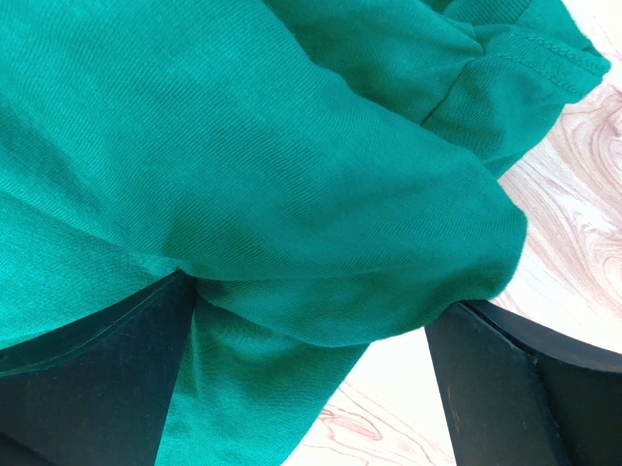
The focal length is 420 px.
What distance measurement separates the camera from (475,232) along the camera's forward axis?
124mm

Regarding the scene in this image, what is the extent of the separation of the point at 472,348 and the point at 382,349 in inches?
3.46

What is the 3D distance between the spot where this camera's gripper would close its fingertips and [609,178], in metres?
0.130

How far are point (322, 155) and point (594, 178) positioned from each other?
4.87 inches

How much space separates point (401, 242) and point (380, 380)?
0.098 metres

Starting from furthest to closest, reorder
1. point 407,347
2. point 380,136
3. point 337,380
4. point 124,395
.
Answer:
point 407,347, point 337,380, point 380,136, point 124,395

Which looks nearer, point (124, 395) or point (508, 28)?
point (124, 395)

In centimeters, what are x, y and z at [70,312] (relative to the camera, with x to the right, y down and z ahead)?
(-7.7, 2.6, 13.2)

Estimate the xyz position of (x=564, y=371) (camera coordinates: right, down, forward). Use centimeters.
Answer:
(4.0, 2.2, 6.6)

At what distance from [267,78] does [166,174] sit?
37 mm

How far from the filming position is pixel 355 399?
0.197 metres

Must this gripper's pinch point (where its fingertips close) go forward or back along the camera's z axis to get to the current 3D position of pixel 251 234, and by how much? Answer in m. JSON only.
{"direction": "back", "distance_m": 0.033}

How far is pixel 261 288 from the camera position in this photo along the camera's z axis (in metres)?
0.129

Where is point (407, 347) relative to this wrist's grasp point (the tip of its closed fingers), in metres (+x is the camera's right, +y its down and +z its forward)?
(0.046, 0.035, 0.039)

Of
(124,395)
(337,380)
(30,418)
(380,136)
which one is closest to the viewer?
(30,418)

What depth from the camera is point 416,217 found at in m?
0.121

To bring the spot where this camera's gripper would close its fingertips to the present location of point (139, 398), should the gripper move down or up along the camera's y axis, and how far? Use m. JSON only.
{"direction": "down", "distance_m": 0.026}

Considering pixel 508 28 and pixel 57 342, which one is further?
pixel 508 28

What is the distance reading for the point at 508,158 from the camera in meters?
0.149

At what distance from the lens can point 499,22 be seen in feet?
0.445

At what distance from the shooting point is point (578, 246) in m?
0.178

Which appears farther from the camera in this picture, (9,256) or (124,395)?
(9,256)

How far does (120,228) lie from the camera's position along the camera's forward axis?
0.382ft

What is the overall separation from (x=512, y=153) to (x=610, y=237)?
2.86 inches

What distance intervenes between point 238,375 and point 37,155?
9.2 cm

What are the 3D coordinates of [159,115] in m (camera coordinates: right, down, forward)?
(-0.038, -0.029, 0.104)

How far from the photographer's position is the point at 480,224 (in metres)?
0.125
